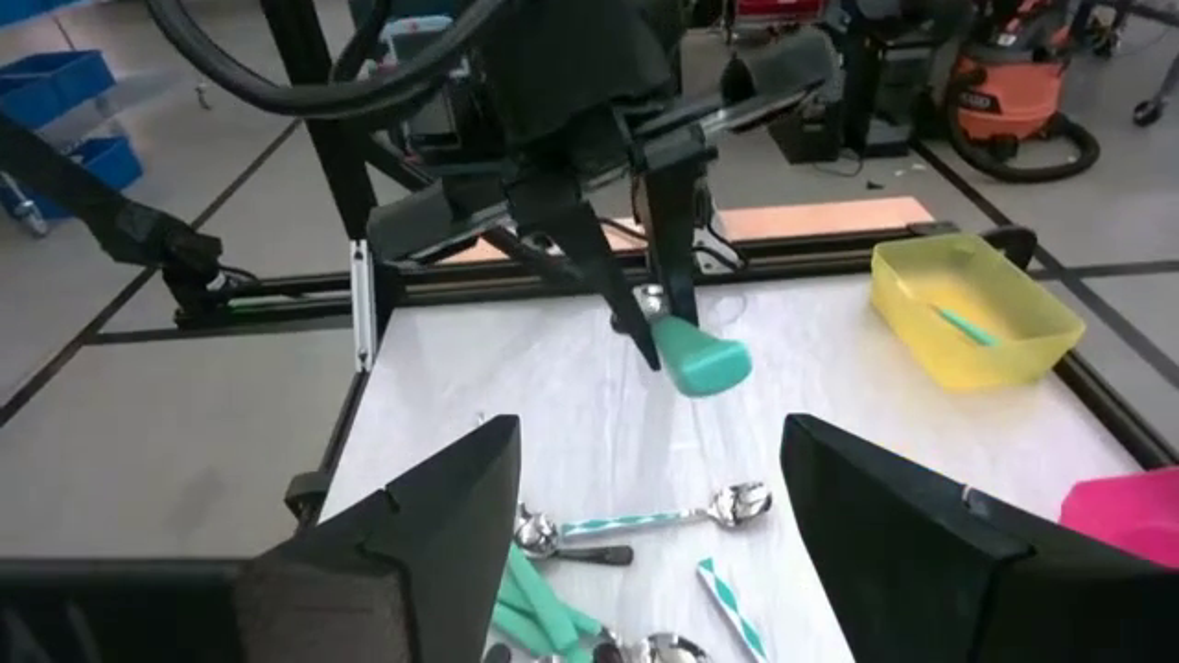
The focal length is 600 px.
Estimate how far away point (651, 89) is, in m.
0.171
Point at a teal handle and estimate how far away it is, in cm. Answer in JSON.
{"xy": [706, 360], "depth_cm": 15.3}
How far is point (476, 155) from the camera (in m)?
2.886
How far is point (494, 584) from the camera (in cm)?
9.0
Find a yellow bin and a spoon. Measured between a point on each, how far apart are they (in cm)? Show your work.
Yellow bin: pixel (944, 277), depth ≈ 69.5 cm
Spoon: pixel (743, 500), depth ≈ 49.2 cm
Difference across the image ≈ 35.4 cm
Depth difference = 69.5 − 49.2 = 20.3 cm
Distance = √(difference across the image² + depth difference²) = √(35.4² + 20.3²) = 40.8 cm
